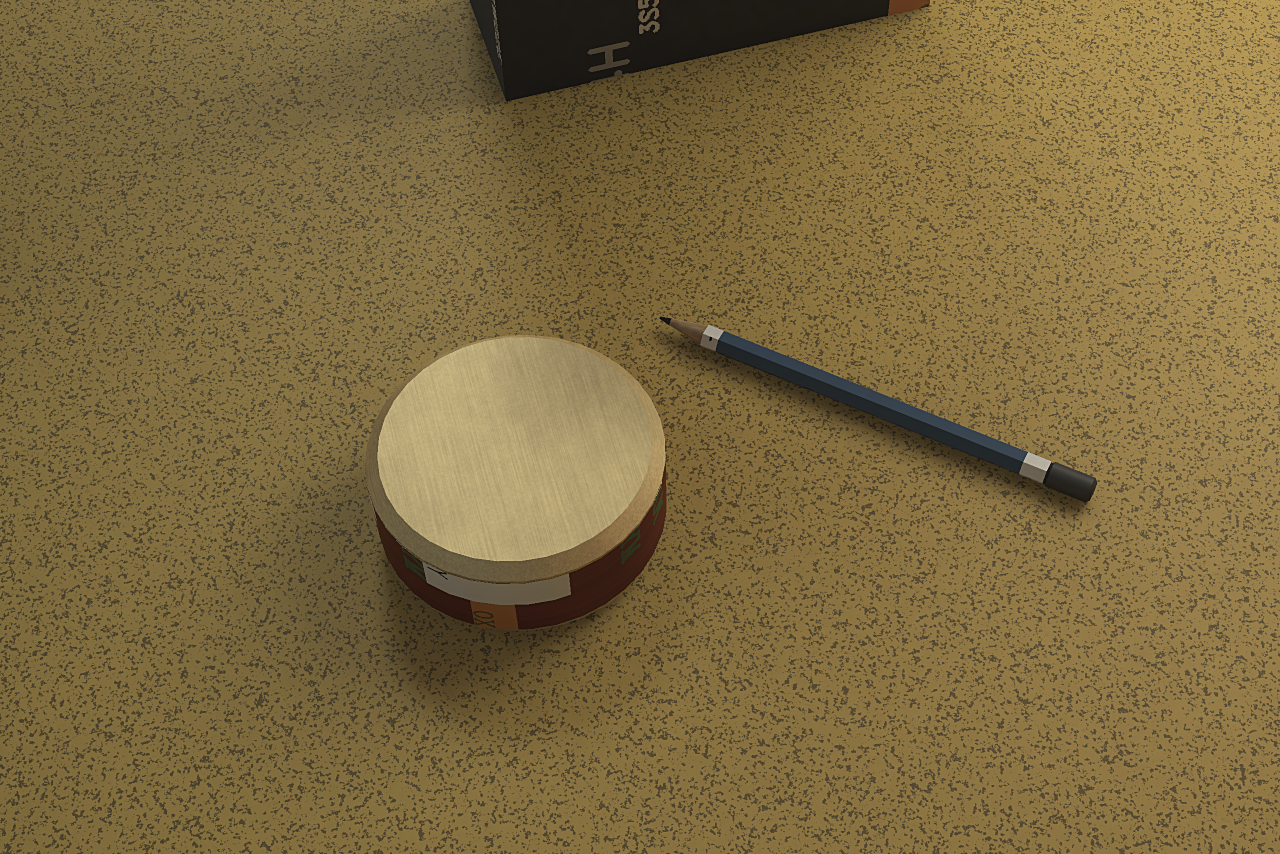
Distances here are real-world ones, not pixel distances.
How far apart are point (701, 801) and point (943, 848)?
65mm

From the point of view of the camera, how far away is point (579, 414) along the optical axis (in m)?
0.521

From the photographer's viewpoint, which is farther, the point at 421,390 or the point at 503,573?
the point at 421,390

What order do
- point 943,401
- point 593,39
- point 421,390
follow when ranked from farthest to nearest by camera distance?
point 593,39
point 943,401
point 421,390

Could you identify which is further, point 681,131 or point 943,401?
point 681,131

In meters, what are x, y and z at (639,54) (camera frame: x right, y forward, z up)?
(0.000, 0.644, 0.131)

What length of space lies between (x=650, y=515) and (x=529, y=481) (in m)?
0.035

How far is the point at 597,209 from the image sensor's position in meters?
0.614

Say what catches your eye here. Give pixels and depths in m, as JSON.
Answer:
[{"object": "can", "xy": [518, 482], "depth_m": 0.508}]

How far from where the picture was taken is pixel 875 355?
0.575m

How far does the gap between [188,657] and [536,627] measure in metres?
0.099

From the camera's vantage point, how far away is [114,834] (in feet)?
1.598

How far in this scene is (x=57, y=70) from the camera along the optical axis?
25.92 inches

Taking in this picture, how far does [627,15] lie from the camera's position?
62.8 centimetres

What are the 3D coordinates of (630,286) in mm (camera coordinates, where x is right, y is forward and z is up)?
(-3, 594, 45)

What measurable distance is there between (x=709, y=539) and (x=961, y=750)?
95 mm

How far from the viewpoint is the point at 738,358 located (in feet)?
1.870

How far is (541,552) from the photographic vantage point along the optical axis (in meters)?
0.494
